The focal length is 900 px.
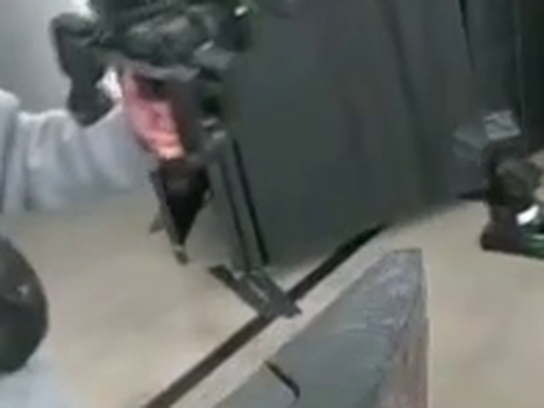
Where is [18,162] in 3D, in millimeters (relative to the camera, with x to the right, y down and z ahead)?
(-230, -41, 899)

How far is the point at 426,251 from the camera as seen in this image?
289.4 centimetres

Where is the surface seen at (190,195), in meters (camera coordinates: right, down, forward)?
(-0.267, -0.035, 3.266)

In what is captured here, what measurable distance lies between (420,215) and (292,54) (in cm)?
79.6

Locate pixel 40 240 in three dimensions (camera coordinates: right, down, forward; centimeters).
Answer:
(-84.9, 12.7, 366.0)

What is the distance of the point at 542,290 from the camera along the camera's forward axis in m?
2.535

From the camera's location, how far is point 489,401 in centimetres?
215.0

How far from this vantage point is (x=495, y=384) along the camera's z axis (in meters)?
2.198

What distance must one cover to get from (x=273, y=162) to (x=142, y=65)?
202.1cm

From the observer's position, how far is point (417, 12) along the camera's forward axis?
9.290 feet

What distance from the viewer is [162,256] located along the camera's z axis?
329.8 cm

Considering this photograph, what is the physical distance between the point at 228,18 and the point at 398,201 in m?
2.277

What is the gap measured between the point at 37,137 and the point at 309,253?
83.37 inches

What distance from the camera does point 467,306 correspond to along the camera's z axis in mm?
2550

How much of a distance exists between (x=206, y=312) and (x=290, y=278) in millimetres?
271

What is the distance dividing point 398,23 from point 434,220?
2.328 feet

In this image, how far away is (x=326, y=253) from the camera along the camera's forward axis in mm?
2994

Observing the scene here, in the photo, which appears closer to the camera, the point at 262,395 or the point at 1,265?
the point at 262,395

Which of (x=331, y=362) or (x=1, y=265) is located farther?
(x=1, y=265)

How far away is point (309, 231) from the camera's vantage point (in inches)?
115.90
